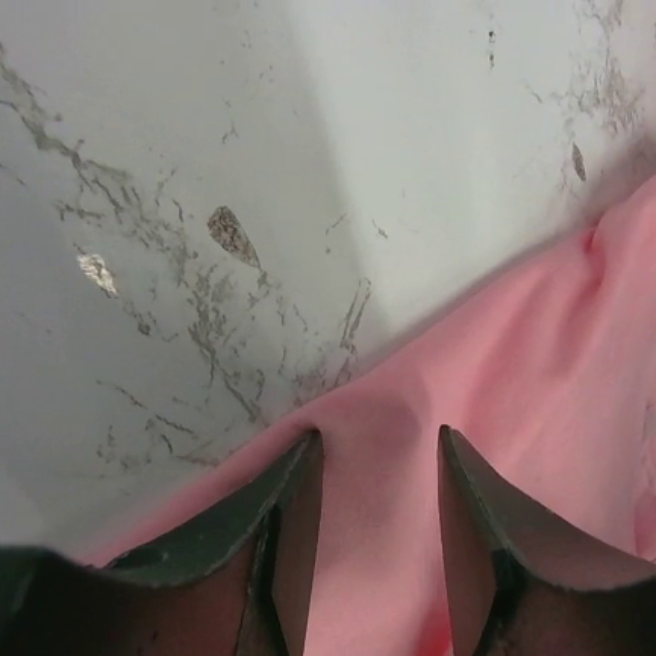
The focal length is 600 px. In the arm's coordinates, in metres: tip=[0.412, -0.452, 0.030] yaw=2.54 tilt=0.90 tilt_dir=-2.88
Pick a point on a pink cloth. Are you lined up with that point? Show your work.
Pink cloth: at (553, 367)
Going straight down, the gripper lands at: (362, 434)
Error right in the image ≈ 0.070 m
Error up in the image ≈ 0.008 m
Image right, in the arm's axes = (cos(yaw), sin(yaw)) = (cos(2.54), sin(2.54)) = (-0.824, 0.566)
Image up, in the arm's axes = (-sin(yaw), cos(yaw)) = (-0.566, -0.824)
Move = error right · image right + error up · image up = 0.070 · (-0.824, 0.566) + 0.008 · (-0.566, -0.824) = (-0.062, 0.033) m
Target = tip + move = (0.412, -0.452) + (-0.062, 0.033) = (0.350, -0.419) m
Length of the move = √((-0.062)² + 0.033²) = 0.070 m
Lined up (within 0.02 m)? 0.070 ≥ 0.02, so no
